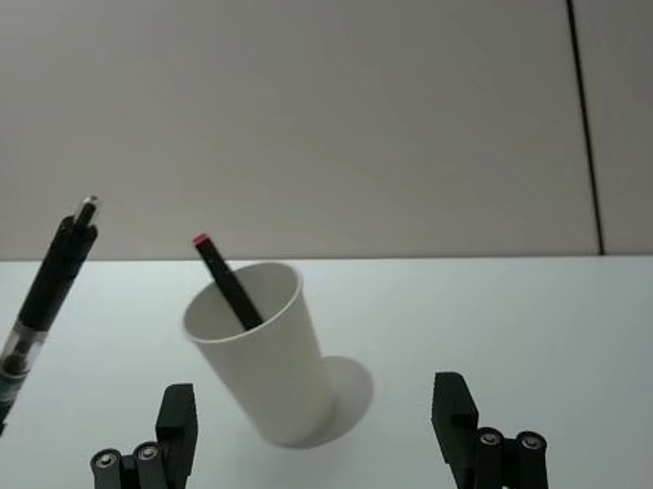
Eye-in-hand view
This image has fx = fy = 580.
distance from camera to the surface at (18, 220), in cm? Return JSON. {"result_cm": 77.7}
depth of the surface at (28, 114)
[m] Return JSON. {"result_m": 0.645}
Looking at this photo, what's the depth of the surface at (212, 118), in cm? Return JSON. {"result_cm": 55.9}
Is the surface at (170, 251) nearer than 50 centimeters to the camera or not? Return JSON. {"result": false}
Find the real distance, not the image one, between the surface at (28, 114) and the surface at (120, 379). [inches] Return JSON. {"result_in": 13.0}
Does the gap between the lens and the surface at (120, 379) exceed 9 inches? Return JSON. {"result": true}
